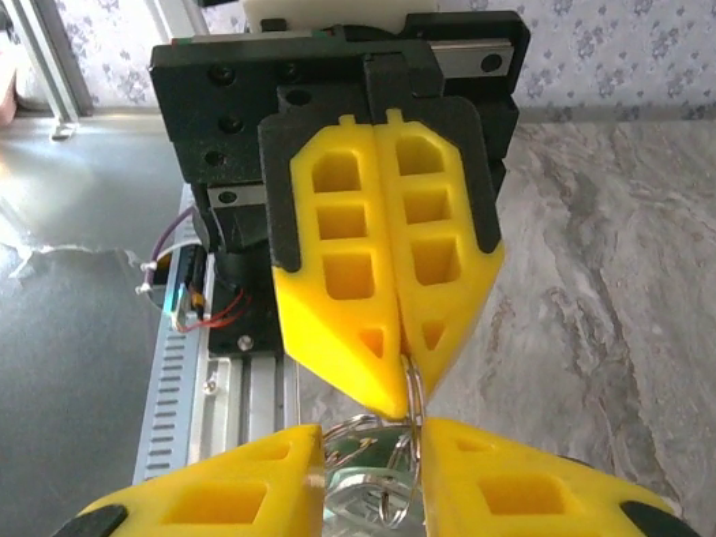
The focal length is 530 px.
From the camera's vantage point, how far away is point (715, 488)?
0.44 m

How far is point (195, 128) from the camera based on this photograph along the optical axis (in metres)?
0.14

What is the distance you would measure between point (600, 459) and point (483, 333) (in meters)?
0.15

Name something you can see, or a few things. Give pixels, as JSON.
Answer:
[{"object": "key", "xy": [362, 454]}, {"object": "keyring", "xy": [416, 398]}]

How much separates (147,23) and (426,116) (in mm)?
390

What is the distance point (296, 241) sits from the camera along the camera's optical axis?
11.3 centimetres

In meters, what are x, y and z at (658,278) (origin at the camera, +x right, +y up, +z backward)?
(0.332, -0.011, -0.580)

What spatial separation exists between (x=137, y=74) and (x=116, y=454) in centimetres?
50.1

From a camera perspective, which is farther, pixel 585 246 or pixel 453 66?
pixel 585 246

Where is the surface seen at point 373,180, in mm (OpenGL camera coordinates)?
(3, 20, -118)

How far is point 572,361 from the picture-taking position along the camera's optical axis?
50.9 cm

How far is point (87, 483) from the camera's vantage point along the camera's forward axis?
0.42m

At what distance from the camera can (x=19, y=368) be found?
0.48 metres

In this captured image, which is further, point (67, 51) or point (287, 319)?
point (67, 51)

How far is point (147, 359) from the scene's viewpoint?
0.50m

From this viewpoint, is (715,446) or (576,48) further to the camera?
(576,48)

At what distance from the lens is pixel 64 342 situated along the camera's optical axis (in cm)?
50.2

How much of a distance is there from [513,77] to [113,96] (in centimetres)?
71.4
